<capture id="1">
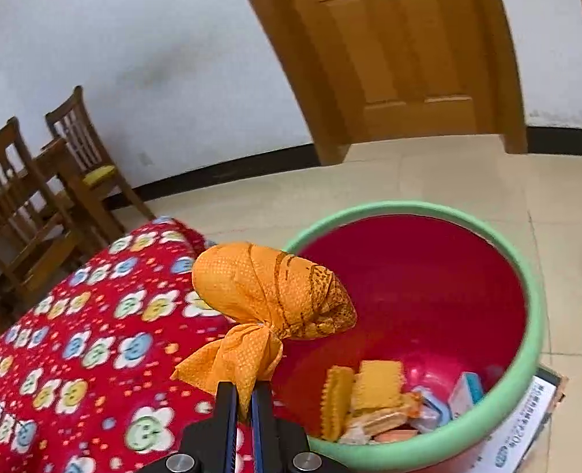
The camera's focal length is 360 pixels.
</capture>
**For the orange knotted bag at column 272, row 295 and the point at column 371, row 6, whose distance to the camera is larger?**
point at column 371, row 6

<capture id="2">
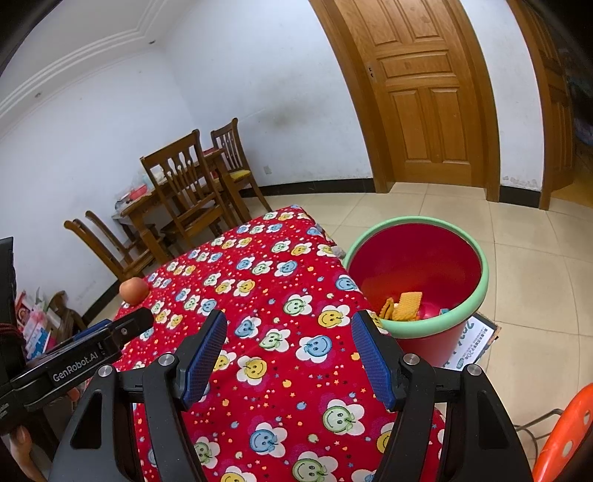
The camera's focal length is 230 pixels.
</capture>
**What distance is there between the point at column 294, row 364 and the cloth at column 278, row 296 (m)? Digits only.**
0.11

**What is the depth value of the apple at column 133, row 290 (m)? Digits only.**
0.45

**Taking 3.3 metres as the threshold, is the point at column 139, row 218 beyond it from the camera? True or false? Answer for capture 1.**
false

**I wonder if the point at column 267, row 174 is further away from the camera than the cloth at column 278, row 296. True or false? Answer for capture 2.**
true

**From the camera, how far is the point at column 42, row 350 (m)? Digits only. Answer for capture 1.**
0.32

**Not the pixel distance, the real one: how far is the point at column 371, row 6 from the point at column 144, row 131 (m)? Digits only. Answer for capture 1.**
1.44

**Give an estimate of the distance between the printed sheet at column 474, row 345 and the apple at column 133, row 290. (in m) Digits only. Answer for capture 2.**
0.79

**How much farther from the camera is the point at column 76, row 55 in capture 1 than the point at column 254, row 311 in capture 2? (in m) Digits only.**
1.38

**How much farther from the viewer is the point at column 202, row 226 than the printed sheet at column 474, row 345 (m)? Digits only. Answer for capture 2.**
1.04

